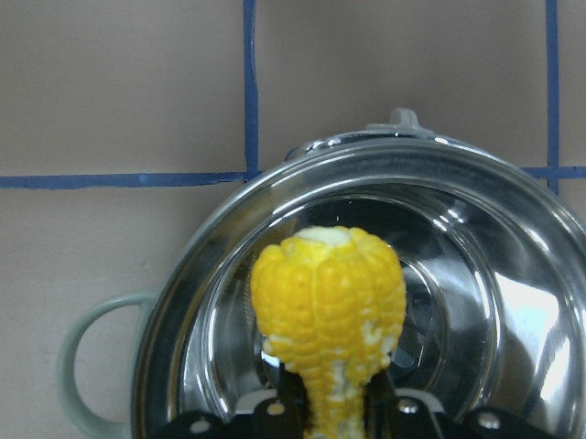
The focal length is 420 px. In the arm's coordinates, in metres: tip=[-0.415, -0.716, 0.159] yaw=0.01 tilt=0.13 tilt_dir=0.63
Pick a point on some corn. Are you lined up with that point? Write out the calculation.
Corn: at (328, 287)
Spot straight below the gripper: (328, 372)
Error right in the picture ≈ -0.005 m
Error up in the picture ≈ 0.039 m
Picture right, in the arm's axes = (cos(yaw), sin(yaw)) = (cos(0.01), sin(0.01)) = (1.000, 0.010)
Picture up, in the arm's axes = (-sin(yaw), cos(yaw)) = (-0.010, 1.000)
Move = error right · picture right + error up · picture up = -0.005 · (1.000, 0.010) + 0.039 · (-0.010, 1.000) = (-0.005, 0.039) m
New position = tip + move = (-0.415, -0.716) + (-0.005, 0.039) = (-0.420, -0.677) m
Distance to move = √((-0.005)² + 0.039²) = 0.039 m
Lined up (within 0.02 m)? 0.039 ≥ 0.02, so no
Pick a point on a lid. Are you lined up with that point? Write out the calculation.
Lid: at (491, 249)
Spot straight below the gripper: (328, 372)
Error right in the picture ≈ 0.102 m
Error up in the picture ≈ 0.039 m
Picture right, in the arm's axes = (cos(yaw), sin(yaw)) = (cos(0.01), sin(0.01)) = (1.000, 0.010)
Picture up, in the arm's axes = (-sin(yaw), cos(yaw)) = (-0.010, 1.000)
Move = error right · picture right + error up · picture up = 0.102 · (1.000, 0.010) + 0.039 · (-0.010, 1.000) = (0.102, 0.040) m
New position = tip + move = (-0.415, -0.716) + (0.102, 0.040) = (-0.313, -0.676) m
Distance to move = √(0.102² + 0.040²) = 0.110 m
Lined up (within 0.02 m)? 0.110 ≥ 0.02, so no
